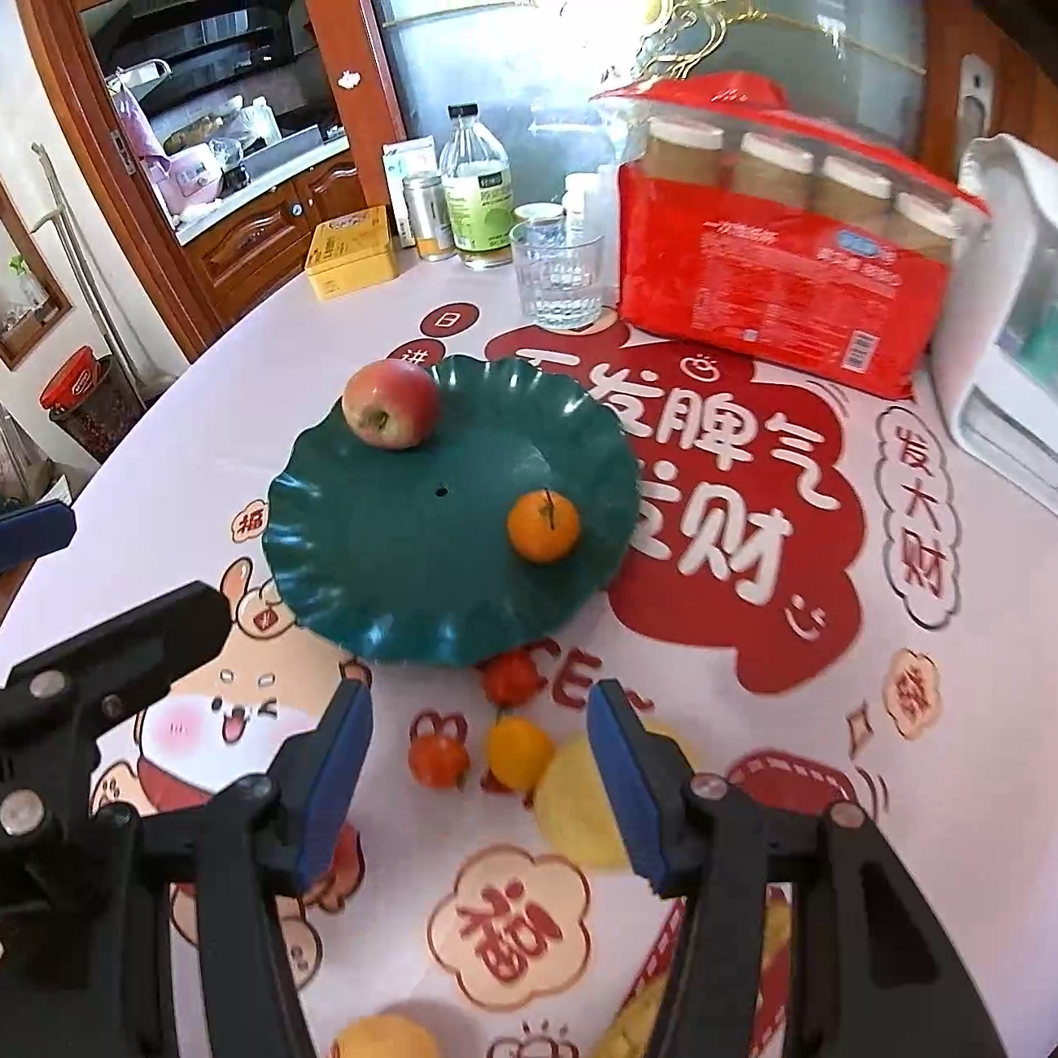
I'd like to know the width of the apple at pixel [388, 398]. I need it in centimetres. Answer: 6.5 cm.
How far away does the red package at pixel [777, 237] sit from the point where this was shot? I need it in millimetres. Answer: 253 mm.
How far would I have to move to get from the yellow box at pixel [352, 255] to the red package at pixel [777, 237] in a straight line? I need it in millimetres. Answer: 436 mm.
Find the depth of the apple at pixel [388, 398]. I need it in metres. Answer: 0.305 m.
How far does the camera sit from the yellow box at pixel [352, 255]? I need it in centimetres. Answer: 47.5 cm.
